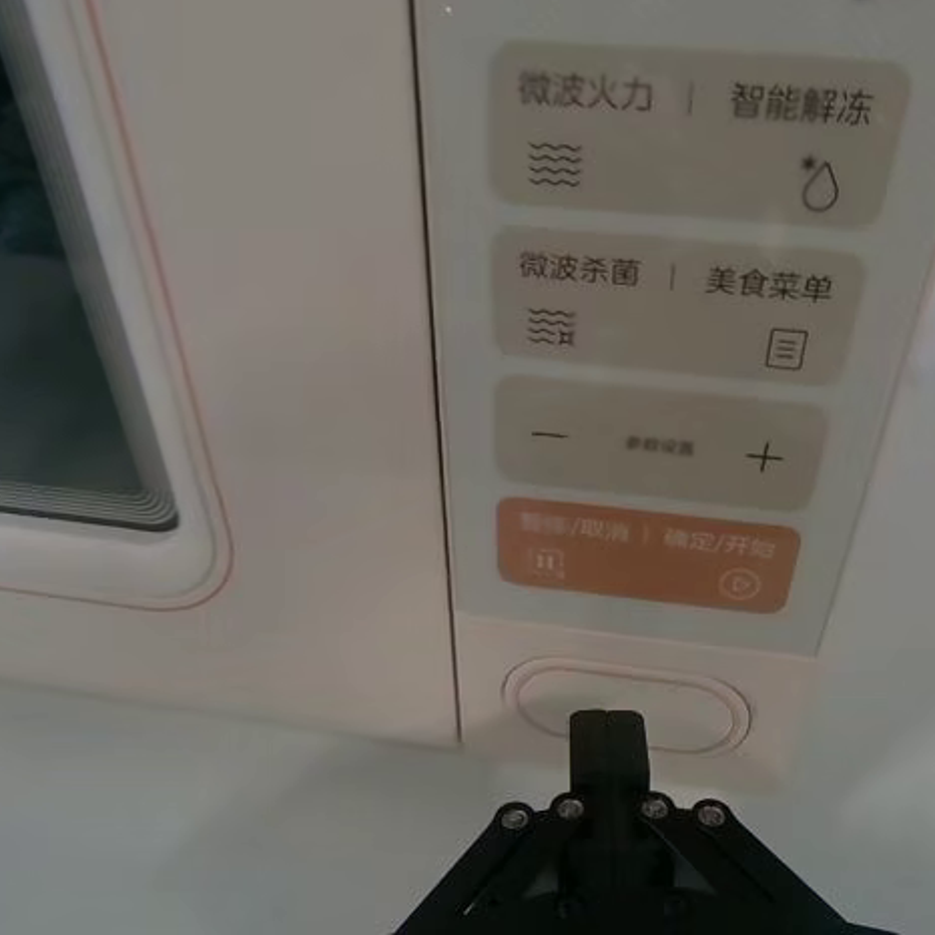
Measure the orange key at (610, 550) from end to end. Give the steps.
Physical size ≈ 5.9 cm
Opposite edges: (498, 538), (793, 572)
Apparent size = sqrt((793 - 498)^2 + (572 - 538)^2) = 297 px
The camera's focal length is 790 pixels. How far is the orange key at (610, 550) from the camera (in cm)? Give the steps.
Depth = focal length * physical size / apparent size = 790 * 5.9 / 297 = 15.7 cm
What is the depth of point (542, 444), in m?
0.146
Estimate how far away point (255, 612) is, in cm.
18.7
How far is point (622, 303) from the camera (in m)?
0.129
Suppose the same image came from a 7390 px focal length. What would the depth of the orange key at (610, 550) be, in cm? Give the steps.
Depth = focal length * physical size / apparent size = 7390 * 5.9 / 297 = 146.8 cm
